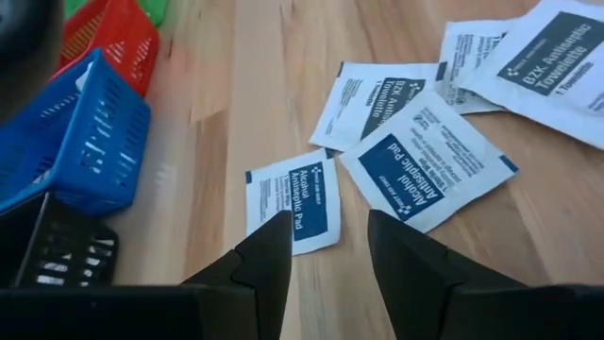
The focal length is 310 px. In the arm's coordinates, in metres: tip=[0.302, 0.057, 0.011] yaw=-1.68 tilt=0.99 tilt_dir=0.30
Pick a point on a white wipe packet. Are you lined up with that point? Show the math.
White wipe packet: at (425, 165)
Going straight down, the gripper lands at: (357, 242)
Gap right in the image ≈ 0.032 m
Gap up in the image ≈ 0.027 m
Image right, in the arm's axes = (cos(yaw), sin(yaw)) = (cos(-1.68), sin(-1.68)) = (-0.109, -0.994)
Image up, in the arm's axes = (-sin(yaw), cos(yaw)) = (0.994, -0.109)
Move = gap right · image right + gap up · image up = 0.032 · (-0.109, -0.994) + 0.027 · (0.994, -0.109) = (0.023, -0.035) m
Target = tip + move = (0.302, 0.057) + (0.023, -0.035) = (0.325, 0.022) m
Distance to move = √(0.023² + (-0.035)²) = 0.042 m
Lined up (within 0.02 m)? 0.042 ≥ 0.02, so no
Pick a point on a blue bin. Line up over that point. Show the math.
Blue bin: at (74, 140)
Going straight down, the gripper lands at: (357, 242)
Gap right in the image ≈ -0.148 m
Gap up in the image ≈ 0.070 m
Image right, in the arm's axes = (cos(yaw), sin(yaw)) = (cos(-1.68), sin(-1.68)) = (-0.109, -0.994)
Image up, in the arm's axes = (-sin(yaw), cos(yaw)) = (0.994, -0.109)
Move = gap right · image right + gap up · image up = -0.148 · (-0.109, -0.994) + 0.070 · (0.994, -0.109) = (0.086, 0.139) m
Target = tip + move = (0.302, 0.057) + (0.086, 0.139) = (0.388, 0.196) m
Distance to move = √(0.086² + 0.139²) = 0.163 m
Lined up to begin with (within 0.02 m)? 0.163 ≥ 0.02, so no
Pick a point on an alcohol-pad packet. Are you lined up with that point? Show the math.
Alcohol-pad packet: at (473, 38)
Going straight down, the gripper lands at: (357, 242)
Gap right in the image ≈ 0.065 m
Gap up in the image ≈ 0.084 m
Image right, in the arm's axes = (cos(yaw), sin(yaw)) = (cos(-1.68), sin(-1.68)) = (-0.109, -0.994)
Image up, in the arm's axes = (-sin(yaw), cos(yaw)) = (0.994, -0.109)
Move = gap right · image right + gap up · image up = 0.065 · (-0.109, -0.994) + 0.084 · (0.994, -0.109) = (0.076, -0.074) m
Target = tip + move = (0.302, 0.057) + (0.076, -0.074) = (0.378, -0.017) m
Distance to move = √(0.076² + (-0.074)²) = 0.106 m
Lined up (within 0.02 m)? 0.106 ≥ 0.02, so no
